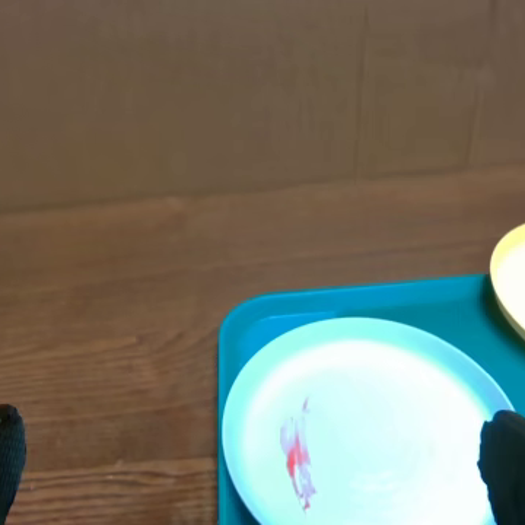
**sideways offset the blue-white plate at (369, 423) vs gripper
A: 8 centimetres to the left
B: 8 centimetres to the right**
B: 8 centimetres to the right

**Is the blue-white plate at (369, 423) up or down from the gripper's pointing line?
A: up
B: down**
B: down

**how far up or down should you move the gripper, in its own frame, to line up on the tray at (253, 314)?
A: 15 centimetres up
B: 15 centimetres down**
B: 15 centimetres down

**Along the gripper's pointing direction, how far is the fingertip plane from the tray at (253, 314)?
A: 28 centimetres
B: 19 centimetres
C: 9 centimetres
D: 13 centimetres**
A: 28 centimetres

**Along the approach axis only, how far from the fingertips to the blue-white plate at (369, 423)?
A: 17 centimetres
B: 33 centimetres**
A: 17 centimetres

